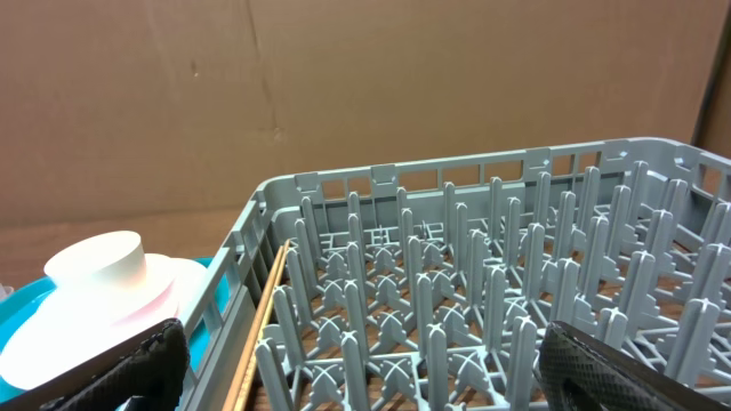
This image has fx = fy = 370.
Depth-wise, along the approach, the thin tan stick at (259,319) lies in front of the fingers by 19.1 centimetres.
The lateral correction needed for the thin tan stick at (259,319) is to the left.
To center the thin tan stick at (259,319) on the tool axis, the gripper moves 9.5 centimetres to the left and 16.5 centimetres down.
